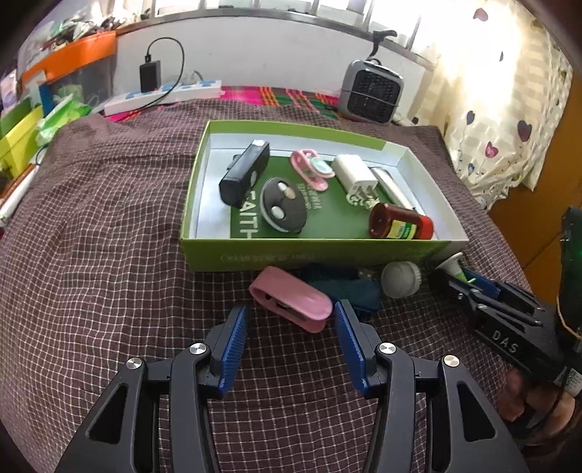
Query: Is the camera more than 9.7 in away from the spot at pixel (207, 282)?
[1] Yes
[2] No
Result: 2
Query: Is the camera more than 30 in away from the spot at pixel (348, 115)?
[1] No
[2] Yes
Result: 1
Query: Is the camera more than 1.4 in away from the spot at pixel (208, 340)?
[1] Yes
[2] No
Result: 1
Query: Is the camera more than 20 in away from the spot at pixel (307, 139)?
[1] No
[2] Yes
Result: 1
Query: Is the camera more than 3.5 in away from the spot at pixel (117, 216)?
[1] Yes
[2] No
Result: 1
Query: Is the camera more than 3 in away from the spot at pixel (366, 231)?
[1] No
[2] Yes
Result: 2
